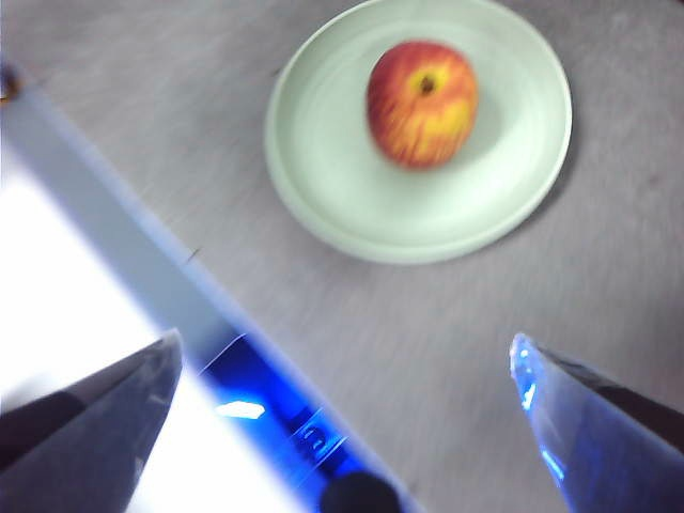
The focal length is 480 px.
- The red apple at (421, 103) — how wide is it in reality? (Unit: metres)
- approximately 0.064 metres
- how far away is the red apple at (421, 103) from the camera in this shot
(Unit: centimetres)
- approximately 27.3 centimetres
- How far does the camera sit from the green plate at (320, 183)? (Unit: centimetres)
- approximately 34.9 centimetres
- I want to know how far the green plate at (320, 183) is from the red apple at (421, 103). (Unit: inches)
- approximately 4.1 inches
